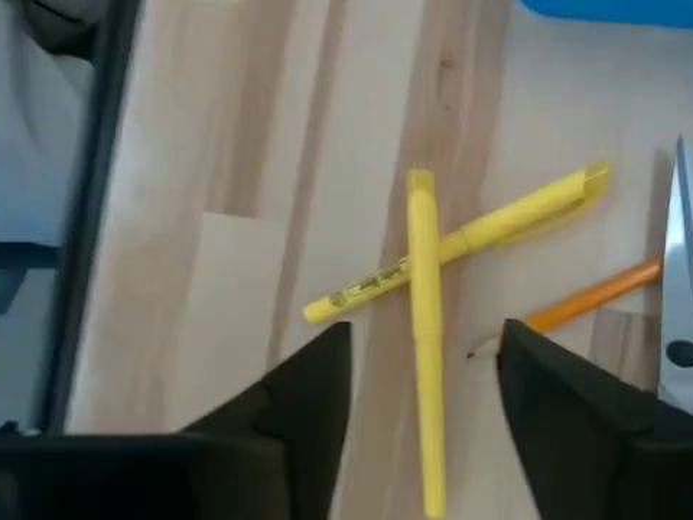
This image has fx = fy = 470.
Estimate how far from the lens the spot at <406, 364> is. Measure in cm.
=> 19.4
camera to the spot at <543, 351> distance pls
Measure in cm.
=> 8.4
So how far away from us is the spot at <553, 289> in this picture? Measure in cm.
=> 18.1
distance from the spot at <360, 341> to the spot at <553, 289>? Measure in cm.
=> 8.2
The spot at <458, 283> from the spot at <277, 175>, distance? Measure in cm.
=> 9.4
What's the 3D distance the spot at <406, 364> to the spot at <481, 270>? Measure in cm.
=> 5.0
